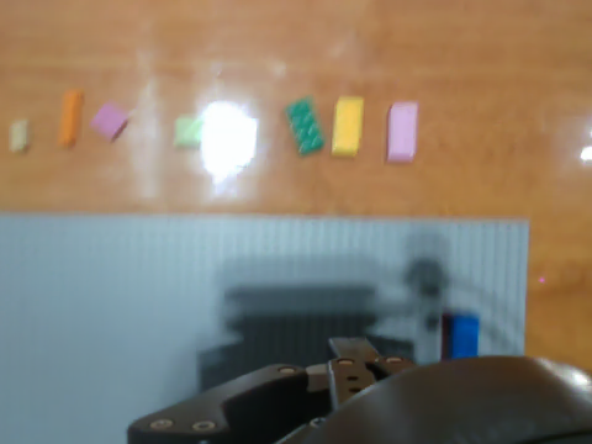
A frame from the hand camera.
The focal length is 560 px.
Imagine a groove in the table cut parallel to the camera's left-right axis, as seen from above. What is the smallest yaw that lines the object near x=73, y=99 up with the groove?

85 deg

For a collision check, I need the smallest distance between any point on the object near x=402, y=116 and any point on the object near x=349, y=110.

0.6 inches

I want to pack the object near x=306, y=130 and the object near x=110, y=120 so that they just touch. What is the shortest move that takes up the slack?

3.9 inches

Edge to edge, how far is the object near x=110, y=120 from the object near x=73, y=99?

0.4 inches

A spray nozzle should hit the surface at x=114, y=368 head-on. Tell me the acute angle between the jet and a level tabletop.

89 deg

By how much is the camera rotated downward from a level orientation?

83 deg

